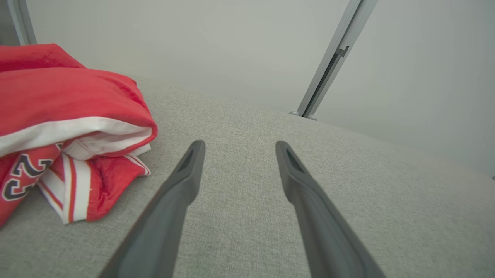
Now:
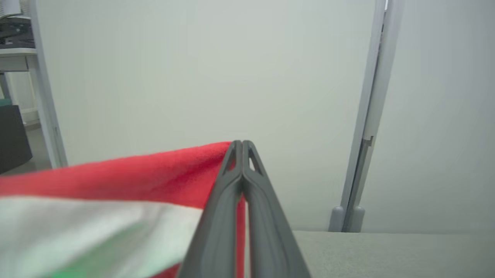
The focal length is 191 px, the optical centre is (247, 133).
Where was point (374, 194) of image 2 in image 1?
[330, 108]
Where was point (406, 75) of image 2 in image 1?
out of view
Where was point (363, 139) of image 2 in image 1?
[338, 49]
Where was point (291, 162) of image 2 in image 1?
[262, 55]
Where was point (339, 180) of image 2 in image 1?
[303, 86]
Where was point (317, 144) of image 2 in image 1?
[293, 41]
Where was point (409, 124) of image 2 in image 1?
[386, 44]
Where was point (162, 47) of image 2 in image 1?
out of view
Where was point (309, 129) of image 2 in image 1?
[289, 21]
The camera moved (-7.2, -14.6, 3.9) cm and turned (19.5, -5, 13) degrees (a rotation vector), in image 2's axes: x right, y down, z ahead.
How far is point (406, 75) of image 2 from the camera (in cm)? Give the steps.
Match in image 1: out of view, so can't triangulate
Estimated depth: about 54.4 cm
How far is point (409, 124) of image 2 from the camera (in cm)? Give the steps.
Match in image 1: (386, 44)
Lens distortion: too large to triangulate
Estimated depth: about 58.2 cm
